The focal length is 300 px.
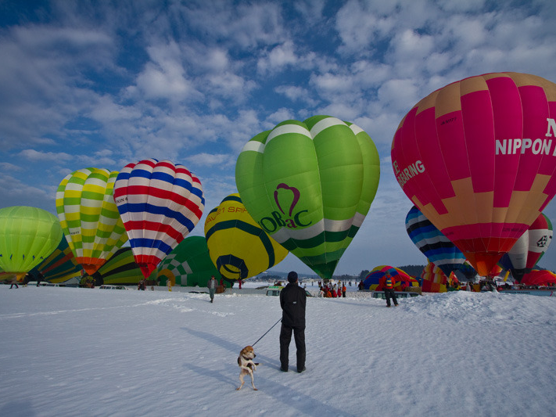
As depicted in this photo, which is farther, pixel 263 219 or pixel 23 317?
pixel 263 219

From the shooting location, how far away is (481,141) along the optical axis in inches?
505

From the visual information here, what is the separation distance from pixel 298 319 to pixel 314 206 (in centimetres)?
1112

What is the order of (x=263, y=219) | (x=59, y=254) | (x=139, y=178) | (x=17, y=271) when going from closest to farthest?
(x=263, y=219) → (x=139, y=178) → (x=17, y=271) → (x=59, y=254)

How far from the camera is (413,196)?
16137mm

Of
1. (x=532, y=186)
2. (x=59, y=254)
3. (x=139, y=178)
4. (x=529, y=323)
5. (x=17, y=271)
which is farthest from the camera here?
(x=59, y=254)

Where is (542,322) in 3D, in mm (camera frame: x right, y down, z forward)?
(7154, 3090, 8028)

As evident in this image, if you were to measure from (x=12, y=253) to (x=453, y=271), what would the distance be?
4013cm

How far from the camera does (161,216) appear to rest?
23.9 m

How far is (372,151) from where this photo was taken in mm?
16823

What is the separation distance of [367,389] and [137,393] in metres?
2.87

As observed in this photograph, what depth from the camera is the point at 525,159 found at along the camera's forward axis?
12611mm

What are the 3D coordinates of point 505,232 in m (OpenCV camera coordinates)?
(10.17, 1.08, 13.29)

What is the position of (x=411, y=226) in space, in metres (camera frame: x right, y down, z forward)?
(11.88, 1.60, 26.60)

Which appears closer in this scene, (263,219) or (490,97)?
(490,97)

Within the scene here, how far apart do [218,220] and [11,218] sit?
22.9m

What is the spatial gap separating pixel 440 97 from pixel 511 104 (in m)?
2.86

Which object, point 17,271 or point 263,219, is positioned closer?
point 263,219

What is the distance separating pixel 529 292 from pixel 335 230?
1053 centimetres

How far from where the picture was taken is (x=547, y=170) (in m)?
12.8

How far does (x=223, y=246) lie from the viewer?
2233 cm

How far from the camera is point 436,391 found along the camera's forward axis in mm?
3791

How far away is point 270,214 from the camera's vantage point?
54.5 ft
